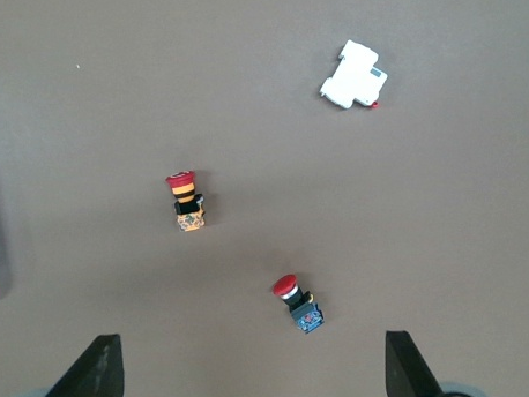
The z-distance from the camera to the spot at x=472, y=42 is 569 millimetres.
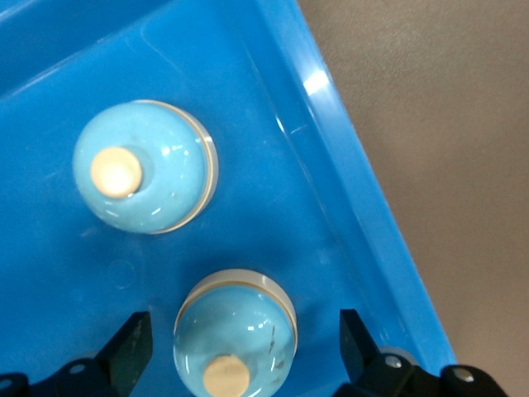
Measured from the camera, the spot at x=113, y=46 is 157 millimetres away.
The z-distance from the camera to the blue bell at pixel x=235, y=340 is 139 millimetres.
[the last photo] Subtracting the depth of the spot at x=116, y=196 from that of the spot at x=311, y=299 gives 49 millimetres.
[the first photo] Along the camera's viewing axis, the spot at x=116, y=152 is 628 millimetres out.
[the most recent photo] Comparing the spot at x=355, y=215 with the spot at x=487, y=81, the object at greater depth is the spot at x=487, y=81.
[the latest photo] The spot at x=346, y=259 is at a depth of 168 millimetres.
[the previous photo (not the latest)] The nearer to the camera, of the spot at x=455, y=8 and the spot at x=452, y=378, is the spot at x=455, y=8.
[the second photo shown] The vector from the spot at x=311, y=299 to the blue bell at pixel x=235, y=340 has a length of 51 millimetres.
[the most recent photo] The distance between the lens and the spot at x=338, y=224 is 160 millimetres.
